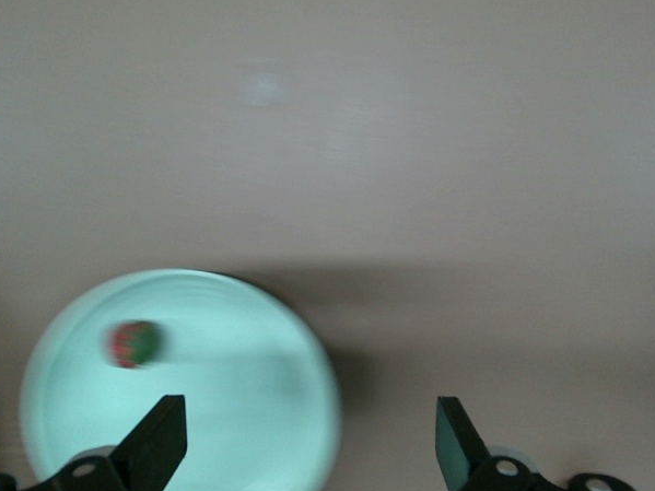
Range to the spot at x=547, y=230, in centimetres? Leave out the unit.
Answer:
29.2
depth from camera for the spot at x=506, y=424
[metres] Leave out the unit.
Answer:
0.306
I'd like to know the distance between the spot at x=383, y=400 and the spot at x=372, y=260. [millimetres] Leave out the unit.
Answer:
103
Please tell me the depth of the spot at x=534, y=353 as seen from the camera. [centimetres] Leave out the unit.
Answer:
30.0
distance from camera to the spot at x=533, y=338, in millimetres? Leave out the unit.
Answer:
299
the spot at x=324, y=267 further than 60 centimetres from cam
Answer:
No.
